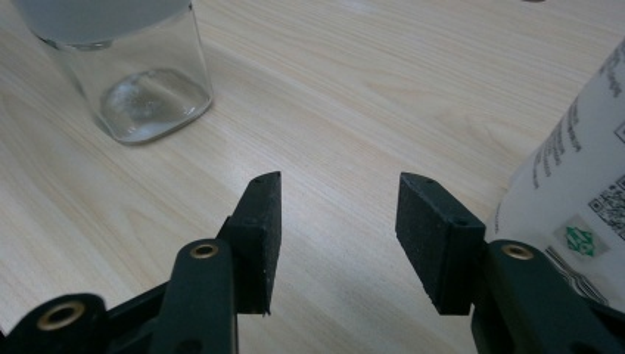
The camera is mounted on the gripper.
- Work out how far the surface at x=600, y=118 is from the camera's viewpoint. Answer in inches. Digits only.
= 3.7
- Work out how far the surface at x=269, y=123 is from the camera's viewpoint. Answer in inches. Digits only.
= 8.4
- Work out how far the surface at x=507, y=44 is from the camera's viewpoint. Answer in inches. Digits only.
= 11.5
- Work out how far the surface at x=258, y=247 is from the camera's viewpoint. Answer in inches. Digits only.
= 2.8
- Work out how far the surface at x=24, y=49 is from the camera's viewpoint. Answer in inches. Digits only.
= 9.9
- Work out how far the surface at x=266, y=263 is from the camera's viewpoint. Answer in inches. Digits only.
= 2.9
